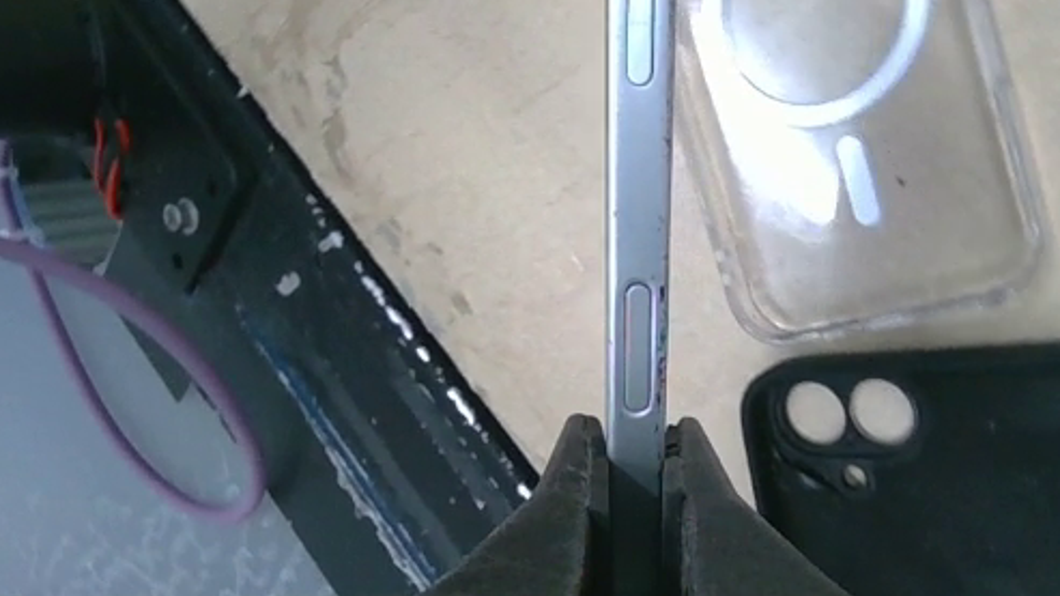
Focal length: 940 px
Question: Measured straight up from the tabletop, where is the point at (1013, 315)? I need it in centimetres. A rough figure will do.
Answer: 0 cm

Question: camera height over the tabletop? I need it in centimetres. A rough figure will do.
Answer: 21 cm

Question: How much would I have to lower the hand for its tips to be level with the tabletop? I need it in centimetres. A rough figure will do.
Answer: 9 cm

